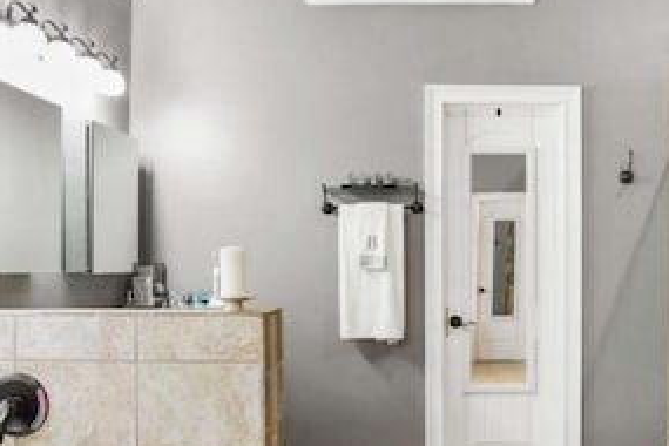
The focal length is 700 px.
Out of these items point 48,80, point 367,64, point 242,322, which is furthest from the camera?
point 367,64

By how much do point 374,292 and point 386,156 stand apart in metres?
0.67

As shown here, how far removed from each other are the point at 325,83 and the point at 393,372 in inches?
57.0

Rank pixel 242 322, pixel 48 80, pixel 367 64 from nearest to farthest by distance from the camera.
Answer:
pixel 242 322
pixel 48 80
pixel 367 64

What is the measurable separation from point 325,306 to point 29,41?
163 centimetres

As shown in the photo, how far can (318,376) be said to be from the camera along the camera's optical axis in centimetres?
342

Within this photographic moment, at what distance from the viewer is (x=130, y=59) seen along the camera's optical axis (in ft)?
12.0

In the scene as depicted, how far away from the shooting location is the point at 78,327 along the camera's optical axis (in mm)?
1850

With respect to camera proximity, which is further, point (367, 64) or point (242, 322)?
point (367, 64)

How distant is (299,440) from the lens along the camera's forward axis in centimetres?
342

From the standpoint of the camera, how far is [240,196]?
355 cm

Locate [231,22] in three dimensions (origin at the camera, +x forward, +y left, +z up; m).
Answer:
(3.59, 0.47, 0.97)

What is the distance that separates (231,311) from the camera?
5.93 feet

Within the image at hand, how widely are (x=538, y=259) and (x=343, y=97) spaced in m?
1.25

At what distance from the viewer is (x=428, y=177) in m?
3.36

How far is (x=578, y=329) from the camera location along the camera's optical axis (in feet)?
10.5

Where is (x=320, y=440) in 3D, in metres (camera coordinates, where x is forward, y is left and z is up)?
(3.40, 0.05, -1.06)

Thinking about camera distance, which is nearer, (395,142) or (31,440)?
(31,440)

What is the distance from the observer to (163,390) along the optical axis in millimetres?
1798

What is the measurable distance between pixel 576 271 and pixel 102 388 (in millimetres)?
2218

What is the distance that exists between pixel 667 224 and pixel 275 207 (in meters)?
1.91

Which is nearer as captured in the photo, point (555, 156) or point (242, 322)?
point (242, 322)

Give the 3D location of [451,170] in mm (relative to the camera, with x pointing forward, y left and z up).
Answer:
(3425, -595, 258)
